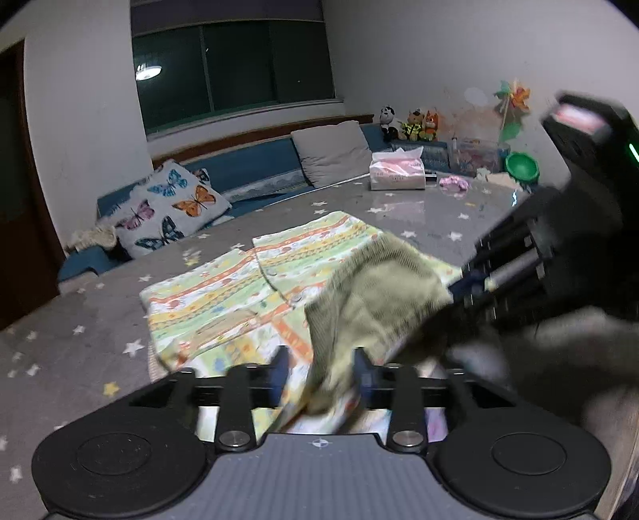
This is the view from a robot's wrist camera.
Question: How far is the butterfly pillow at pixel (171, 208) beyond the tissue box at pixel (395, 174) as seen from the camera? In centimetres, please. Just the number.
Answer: 75.2

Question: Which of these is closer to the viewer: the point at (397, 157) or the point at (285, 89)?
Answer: point at (397, 157)

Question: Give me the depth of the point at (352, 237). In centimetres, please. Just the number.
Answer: 42.2

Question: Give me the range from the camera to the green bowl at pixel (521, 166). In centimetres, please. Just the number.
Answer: 156.8

